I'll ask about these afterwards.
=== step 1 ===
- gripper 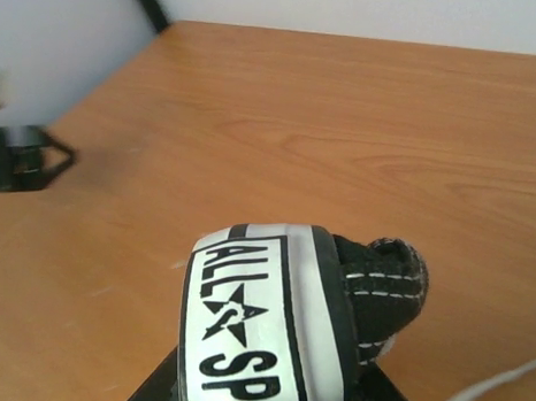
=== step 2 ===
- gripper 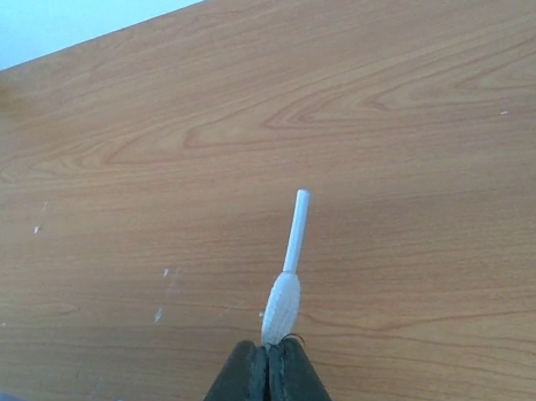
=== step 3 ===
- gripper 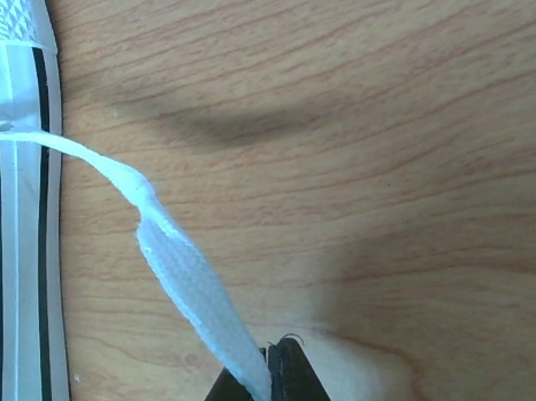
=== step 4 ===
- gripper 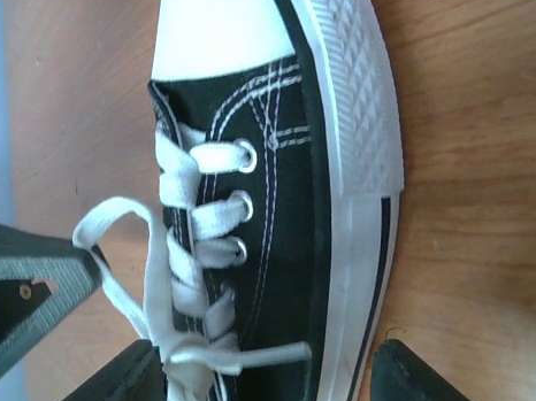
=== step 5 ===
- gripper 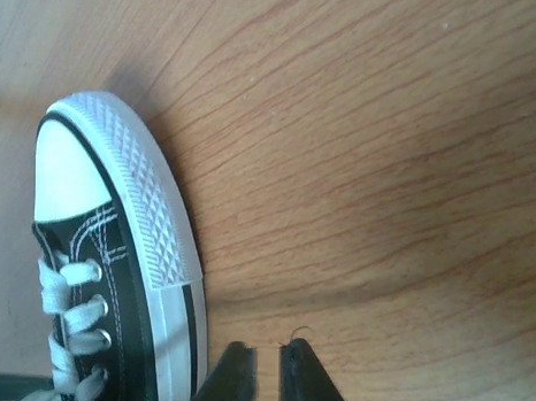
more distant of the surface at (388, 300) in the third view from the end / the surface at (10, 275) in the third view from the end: the surface at (10, 275) in the third view from the end
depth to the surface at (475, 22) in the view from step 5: 0.100 m
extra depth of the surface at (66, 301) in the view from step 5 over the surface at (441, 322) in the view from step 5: 0.078 m
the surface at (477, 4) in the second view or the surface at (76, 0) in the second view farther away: the surface at (76, 0) in the second view
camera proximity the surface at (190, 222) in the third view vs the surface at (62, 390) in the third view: the surface at (190, 222) in the third view
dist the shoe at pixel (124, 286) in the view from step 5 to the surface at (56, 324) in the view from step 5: 0.039 m
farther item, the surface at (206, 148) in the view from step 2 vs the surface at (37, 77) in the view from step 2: the surface at (37, 77) in the view from step 2
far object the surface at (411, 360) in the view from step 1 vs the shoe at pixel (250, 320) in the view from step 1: the surface at (411, 360) in the view from step 1
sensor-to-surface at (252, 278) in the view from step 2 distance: 0.368 m
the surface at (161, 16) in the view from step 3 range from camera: 0.138 m
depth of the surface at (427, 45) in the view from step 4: 0.116 m
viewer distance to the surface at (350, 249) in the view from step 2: 0.343 m
